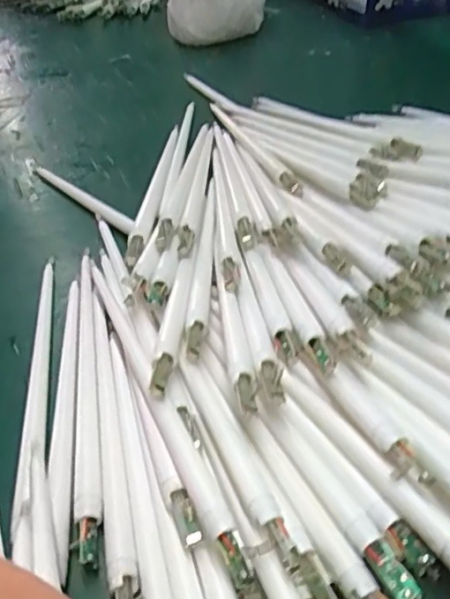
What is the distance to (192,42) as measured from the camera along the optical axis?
0.67m

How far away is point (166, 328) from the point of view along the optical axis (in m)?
0.29

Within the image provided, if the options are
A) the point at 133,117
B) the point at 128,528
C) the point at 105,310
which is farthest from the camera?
the point at 133,117

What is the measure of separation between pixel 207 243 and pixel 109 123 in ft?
0.70

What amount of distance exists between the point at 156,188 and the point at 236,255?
0.11 meters

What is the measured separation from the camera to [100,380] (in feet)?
1.00

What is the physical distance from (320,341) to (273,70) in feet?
1.48

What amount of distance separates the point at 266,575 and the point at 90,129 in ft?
1.33

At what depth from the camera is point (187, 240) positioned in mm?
359

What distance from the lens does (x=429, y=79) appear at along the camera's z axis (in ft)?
2.35

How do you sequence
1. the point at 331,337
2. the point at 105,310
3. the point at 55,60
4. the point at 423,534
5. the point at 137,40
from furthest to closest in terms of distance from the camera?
the point at 137,40 > the point at 55,60 > the point at 105,310 > the point at 331,337 > the point at 423,534

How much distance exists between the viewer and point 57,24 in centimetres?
75.4

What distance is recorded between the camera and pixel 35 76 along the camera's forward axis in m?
0.62

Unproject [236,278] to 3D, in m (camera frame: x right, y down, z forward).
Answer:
(0.006, -0.011, 0.330)

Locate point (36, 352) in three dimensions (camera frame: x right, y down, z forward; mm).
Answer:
(-98, 28, 322)

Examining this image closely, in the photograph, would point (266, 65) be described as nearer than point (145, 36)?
Yes

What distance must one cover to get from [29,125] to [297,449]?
15.63 inches

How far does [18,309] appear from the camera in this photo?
351 millimetres

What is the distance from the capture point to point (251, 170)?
1.435 ft

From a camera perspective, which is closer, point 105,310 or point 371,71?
point 105,310

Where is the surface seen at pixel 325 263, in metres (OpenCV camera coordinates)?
(0.051, -0.018, 0.318)

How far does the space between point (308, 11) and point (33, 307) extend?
1.861 ft
